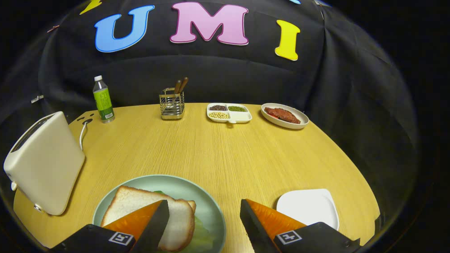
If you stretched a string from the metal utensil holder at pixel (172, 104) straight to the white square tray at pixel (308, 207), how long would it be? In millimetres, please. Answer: 488 mm
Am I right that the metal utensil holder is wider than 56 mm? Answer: yes
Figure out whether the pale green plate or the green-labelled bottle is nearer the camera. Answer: the pale green plate
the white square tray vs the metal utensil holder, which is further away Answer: the metal utensil holder
